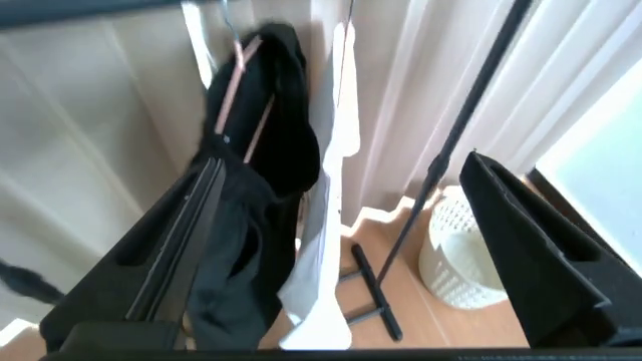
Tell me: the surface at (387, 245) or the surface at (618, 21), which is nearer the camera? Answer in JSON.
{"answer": "surface at (618, 21)"}
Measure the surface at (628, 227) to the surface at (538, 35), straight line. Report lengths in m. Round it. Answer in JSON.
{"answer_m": 1.0}
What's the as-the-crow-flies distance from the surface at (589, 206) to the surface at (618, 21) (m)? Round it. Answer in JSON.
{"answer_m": 0.9}
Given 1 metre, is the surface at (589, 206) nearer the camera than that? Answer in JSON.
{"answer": false}
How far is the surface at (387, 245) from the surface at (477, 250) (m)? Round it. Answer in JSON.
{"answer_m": 0.4}
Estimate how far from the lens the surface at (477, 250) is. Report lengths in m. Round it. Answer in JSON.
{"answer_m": 1.4}
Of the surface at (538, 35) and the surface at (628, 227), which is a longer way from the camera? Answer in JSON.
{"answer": "surface at (628, 227)"}
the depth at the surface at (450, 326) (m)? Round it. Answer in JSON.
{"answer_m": 1.2}
